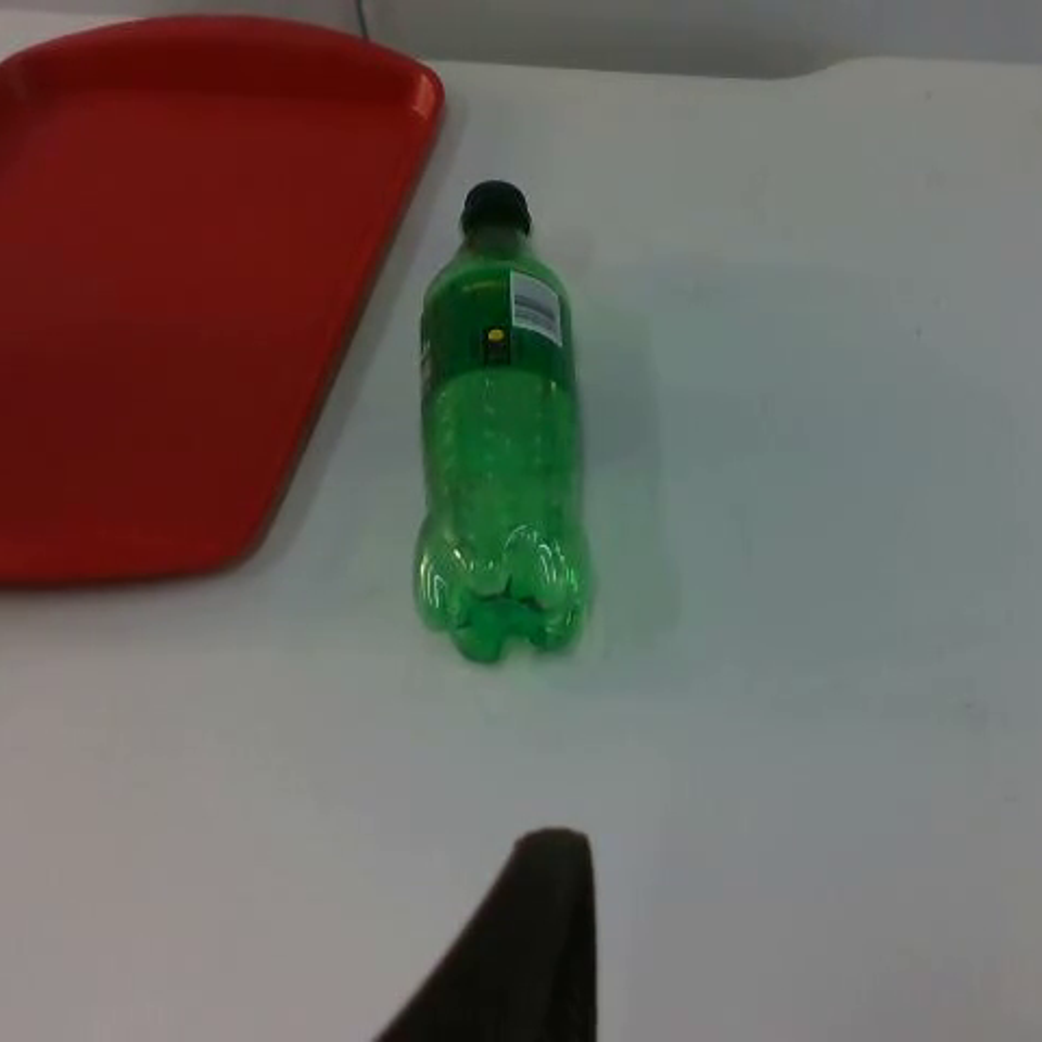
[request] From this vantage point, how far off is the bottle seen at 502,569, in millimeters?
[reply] 464
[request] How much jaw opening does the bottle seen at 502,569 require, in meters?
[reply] 0.058
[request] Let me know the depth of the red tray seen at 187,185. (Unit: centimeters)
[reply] 67.2
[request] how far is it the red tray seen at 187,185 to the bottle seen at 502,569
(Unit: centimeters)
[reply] 33.6
